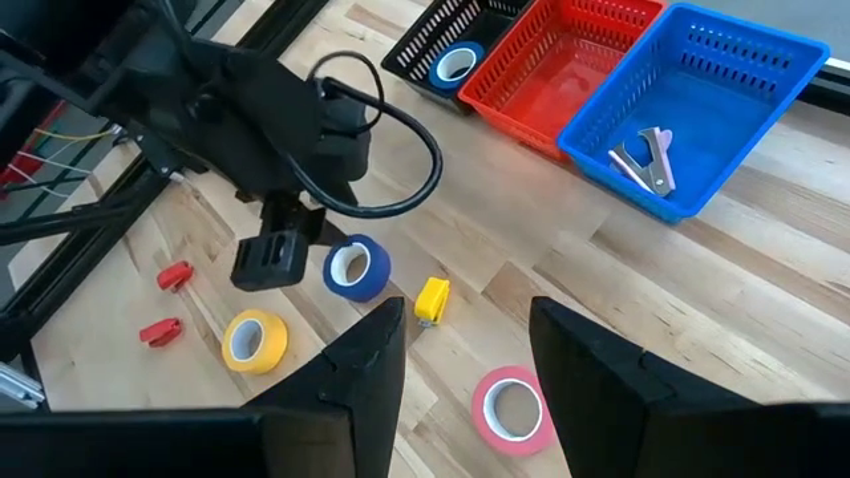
<question>What distance is the remover at (660, 173) from the camera at? Answer in a sentence.</question>
<answer>It's roughly 33.8 centimeters from the lens.</answer>
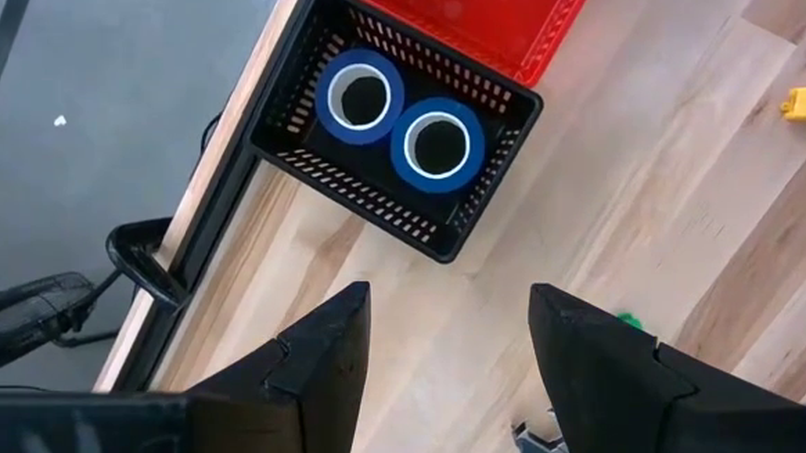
<question>What distance is the black basket at (378, 208) from the camera at? Answer in a sentence.</question>
<answer>It's roughly 29.2 centimeters from the lens.</answer>
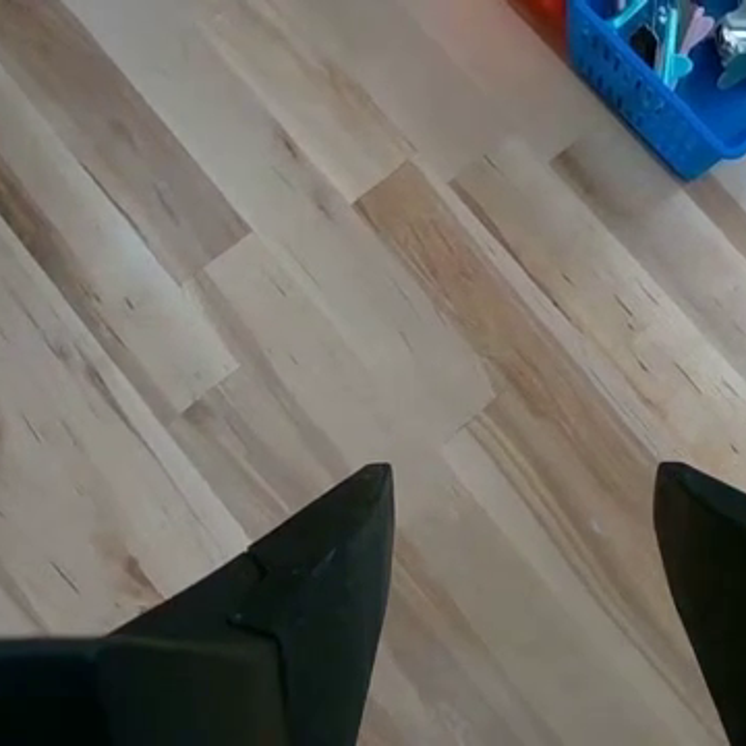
<question>What distance is the blue basket at (738, 94) from the camera at? Answer in a sentence.</question>
<answer>It's roughly 34.6 centimeters from the lens.</answer>
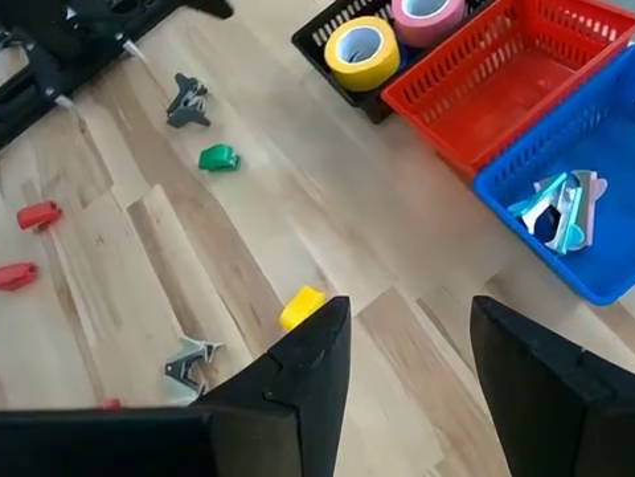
<question>What distance is the red basket at (512, 66) from the camera at? Answer in a sentence.</question>
<answer>It's roughly 37.2 centimeters from the lens.</answer>
